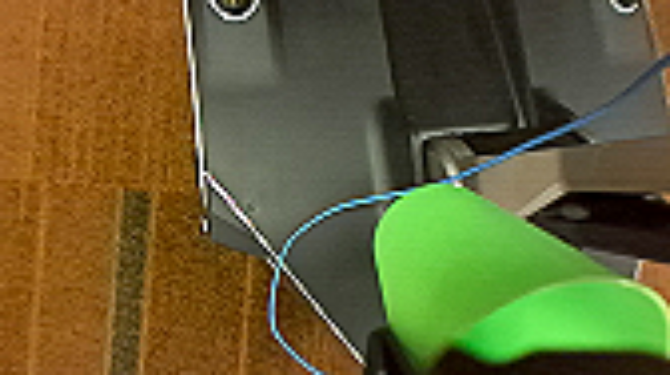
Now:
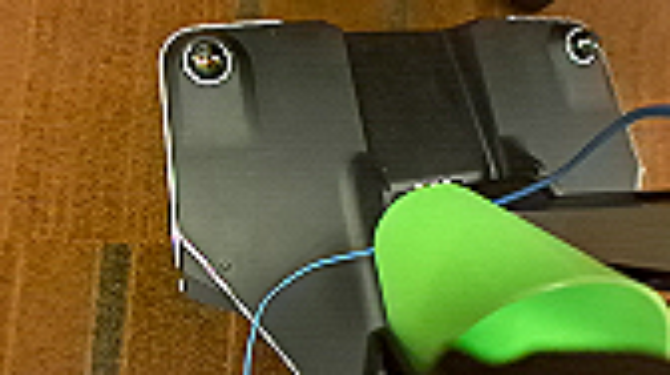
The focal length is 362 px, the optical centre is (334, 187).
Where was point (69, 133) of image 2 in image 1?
[88, 77]
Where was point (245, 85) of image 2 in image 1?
[272, 24]
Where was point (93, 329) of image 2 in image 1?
[117, 271]
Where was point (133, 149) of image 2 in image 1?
[152, 95]
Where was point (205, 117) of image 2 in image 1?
[230, 55]
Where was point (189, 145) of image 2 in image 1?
[213, 82]
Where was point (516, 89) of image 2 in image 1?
[552, 38]
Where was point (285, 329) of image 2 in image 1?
[309, 268]
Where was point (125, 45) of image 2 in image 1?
out of view
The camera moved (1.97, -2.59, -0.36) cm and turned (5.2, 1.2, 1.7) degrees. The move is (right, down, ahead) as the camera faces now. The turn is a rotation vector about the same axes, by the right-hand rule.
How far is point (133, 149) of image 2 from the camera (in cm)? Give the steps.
In image 1: (152, 95)
Lens distortion: small
Without the rotation = (152, 95) rotated by (-5.2, -1.2, -1.7) degrees = (144, 134)
Shift in y = 134 − 149 = -15 px
Pixels from centre = 134 − 187 = -53 px
Depth = (focal length × move down − pixels from centre × move ahead) ÷ shift = (362 × (-2.59) − (-53) × (-0.36)) ÷ (-15) = (-937.58 − 19.08) ÷ (-15) = -956.66 ÷ (-15) = 63.8 cm
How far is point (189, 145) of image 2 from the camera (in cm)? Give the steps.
In image 1: (213, 82)
Lens distortion: small
Without the rotation = (213, 82) rotated by (-5.2, -1.2, -1.7) degrees = (205, 120)
Shift in y = 120 − 145 = -25 px
Pixels from centre = 120 − 187 = -67 px
Depth = (focal length × move down − pixels from centre × move ahead) ÷ shift = (362 × (-2.59) − (-67) × (-0.36)) ÷ (-25) = (-937.58 − 24.12) ÷ (-25) = -961.7 ÷ (-25) = 38.5 cm
